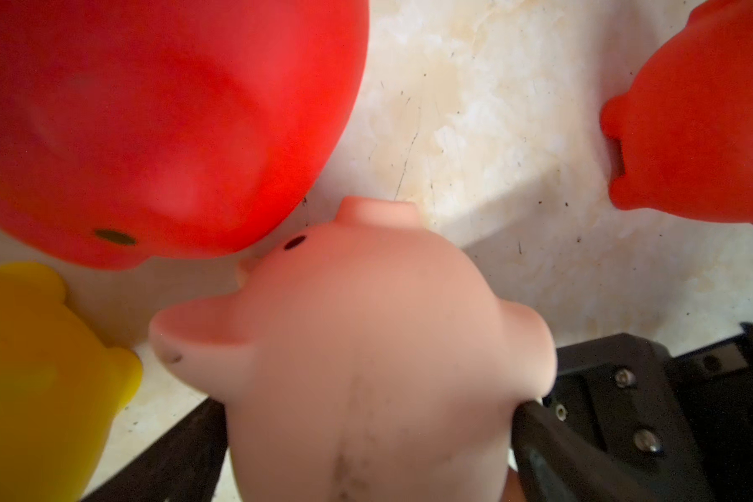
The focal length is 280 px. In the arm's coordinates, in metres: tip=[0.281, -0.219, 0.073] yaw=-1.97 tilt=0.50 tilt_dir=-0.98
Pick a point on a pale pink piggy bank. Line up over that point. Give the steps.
Pale pink piggy bank: pixel (330, 417)
Spot straight below the gripper: (366, 408)
Error right in the image ≈ -0.015 m
Error up in the image ≈ 0.013 m (as if seen from straight overhead; perspective puts the point's pixel below the landing spot)
Image right, in the arm's axes = (cos(yaw), sin(yaw)) = (cos(-1.97), sin(-1.97)) = (-0.389, -0.921)
Image up, in the arm's axes = (-sin(yaw), cos(yaw)) = (0.921, -0.389)
Move = error right × image right + error up × image up = -0.015 × (-0.389, -0.921) + 0.013 × (0.921, -0.389) = (0.018, 0.009) m
Goal = tip + move = (0.281, -0.219) + (0.018, 0.009) = (0.299, -0.210) m
Distance to move = √(0.018² + 0.009²) = 0.02012 m
Already lined up (within 0.02 m)? 0.02012 ≥ 0.02, so no
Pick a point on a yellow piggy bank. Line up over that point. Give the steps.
Yellow piggy bank: pixel (48, 385)
Spot straight below the gripper: (366, 408)
Error right in the image ≈ -0.090 m
Error up in the image ≈ 0.015 m
Image right, in the arm's axes = (cos(yaw), sin(yaw)) = (cos(-1.97), sin(-1.97)) = (-0.389, -0.921)
Image up, in the arm's axes = (-sin(yaw), cos(yaw)) = (0.921, -0.389)
Move = error right × image right + error up × image up = -0.090 × (-0.389, -0.921) + 0.015 × (0.921, -0.389) = (0.049, 0.077) m
Goal = tip + move = (0.281, -0.219) + (0.049, 0.077) = (0.330, -0.142) m
Distance to move = √(0.049² + 0.077²) = 0.091 m
Already lined up (within 0.02 m)? 0.091 ≥ 0.02, so no
